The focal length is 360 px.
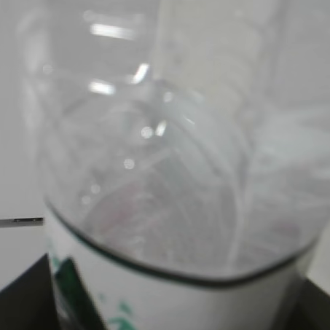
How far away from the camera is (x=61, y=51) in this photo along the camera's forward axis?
302mm

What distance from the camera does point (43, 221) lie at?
34.8 centimetres

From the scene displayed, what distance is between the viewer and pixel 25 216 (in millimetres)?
343

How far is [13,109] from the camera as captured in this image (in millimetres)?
324

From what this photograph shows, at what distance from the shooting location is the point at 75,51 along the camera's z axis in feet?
0.993

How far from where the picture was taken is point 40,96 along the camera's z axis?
1.008ft

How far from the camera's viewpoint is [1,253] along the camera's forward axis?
341 millimetres

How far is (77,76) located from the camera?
0.308m
